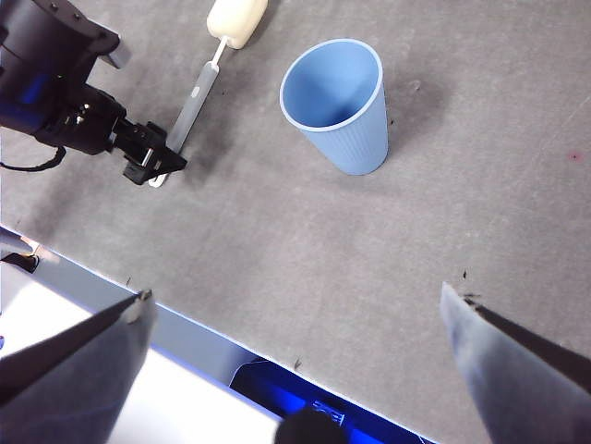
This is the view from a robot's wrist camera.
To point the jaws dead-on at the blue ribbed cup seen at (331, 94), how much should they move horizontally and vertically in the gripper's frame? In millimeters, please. You'd move 26mm right and 42mm up.
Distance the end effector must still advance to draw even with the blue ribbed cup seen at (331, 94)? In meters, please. Estimated 0.280m.
